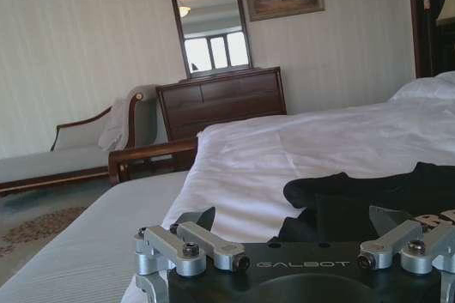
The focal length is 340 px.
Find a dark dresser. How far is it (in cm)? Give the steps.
Position in the image: (196, 103)
Edges: (163, 114), (281, 85)
Span in the image = sqrt((281 - 163)^2 + (114 - 85)^2) = 122 px
True span: about 112.6 cm
Depth = focal length * true span / span in the image = 340 * 112.6 / 122 = 313.8 cm
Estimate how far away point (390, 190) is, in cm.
61.7
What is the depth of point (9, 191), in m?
3.101
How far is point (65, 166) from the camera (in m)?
2.881
